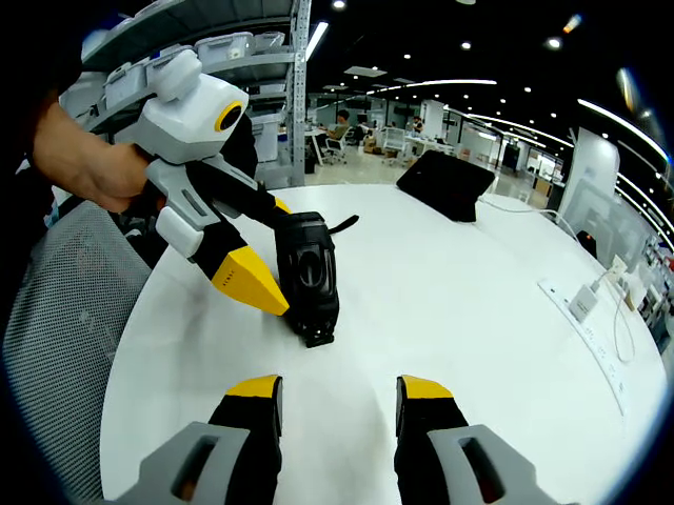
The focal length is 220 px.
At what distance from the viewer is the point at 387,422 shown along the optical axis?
0.418ft

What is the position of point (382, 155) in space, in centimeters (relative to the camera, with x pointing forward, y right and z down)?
(458.6, 97.9, -260.4)

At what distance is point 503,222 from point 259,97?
2.217m

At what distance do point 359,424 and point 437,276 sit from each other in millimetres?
198

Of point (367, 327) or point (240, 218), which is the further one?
point (240, 218)

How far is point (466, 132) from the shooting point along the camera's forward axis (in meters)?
4.244

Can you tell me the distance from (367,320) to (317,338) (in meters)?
0.053

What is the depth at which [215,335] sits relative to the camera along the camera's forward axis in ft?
0.585

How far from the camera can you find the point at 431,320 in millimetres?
204

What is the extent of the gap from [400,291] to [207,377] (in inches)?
8.15

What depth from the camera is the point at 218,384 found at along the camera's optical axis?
0.459 feet

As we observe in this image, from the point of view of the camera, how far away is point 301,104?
73.5 cm

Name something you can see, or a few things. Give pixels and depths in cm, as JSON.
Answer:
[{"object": "tape measure", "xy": [311, 274], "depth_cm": 15.8}]

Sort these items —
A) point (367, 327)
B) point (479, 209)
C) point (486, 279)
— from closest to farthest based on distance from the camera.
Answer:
point (367, 327) < point (486, 279) < point (479, 209)

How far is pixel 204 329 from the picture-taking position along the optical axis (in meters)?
0.181

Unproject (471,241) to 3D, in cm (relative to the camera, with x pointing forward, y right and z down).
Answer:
(34.0, 22.9, -4.7)

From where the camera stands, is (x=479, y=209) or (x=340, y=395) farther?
(x=479, y=209)

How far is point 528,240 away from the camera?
1.237 feet
